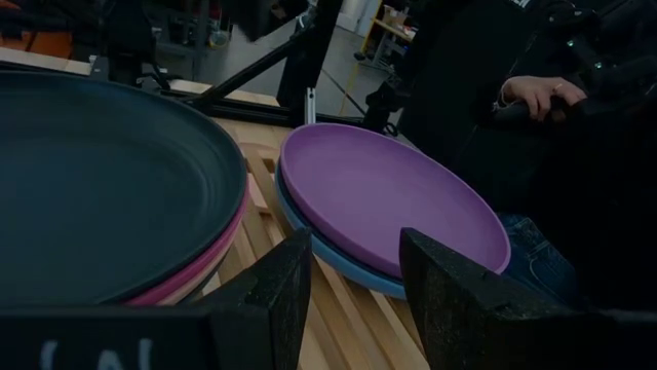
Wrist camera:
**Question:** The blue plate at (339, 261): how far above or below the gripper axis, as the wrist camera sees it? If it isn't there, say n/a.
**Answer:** down: 5.0 centimeters

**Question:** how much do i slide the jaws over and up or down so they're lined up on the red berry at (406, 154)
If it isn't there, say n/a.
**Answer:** n/a

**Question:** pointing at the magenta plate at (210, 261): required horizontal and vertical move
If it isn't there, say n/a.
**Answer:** left: 6.4 centimeters, then down: 2.6 centimeters

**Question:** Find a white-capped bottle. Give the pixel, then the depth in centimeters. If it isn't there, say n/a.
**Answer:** n/a

